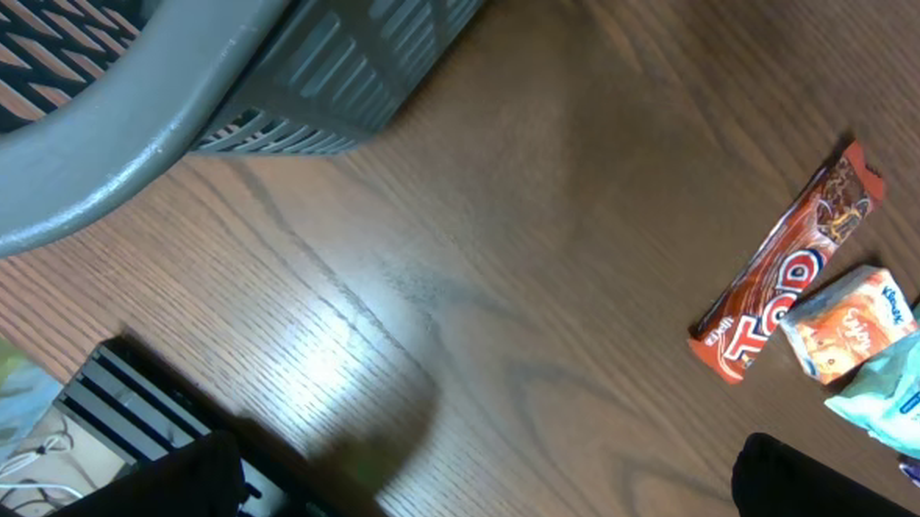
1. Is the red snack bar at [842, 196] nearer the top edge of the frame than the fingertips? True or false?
True
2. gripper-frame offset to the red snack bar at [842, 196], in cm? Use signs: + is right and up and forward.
23.6, -2.3, 25.5
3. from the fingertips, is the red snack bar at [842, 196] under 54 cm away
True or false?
True
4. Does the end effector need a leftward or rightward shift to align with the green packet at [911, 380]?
right
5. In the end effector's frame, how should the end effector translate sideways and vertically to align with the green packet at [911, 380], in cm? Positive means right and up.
28.4, -13.4
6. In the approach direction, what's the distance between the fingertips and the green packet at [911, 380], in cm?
20.2
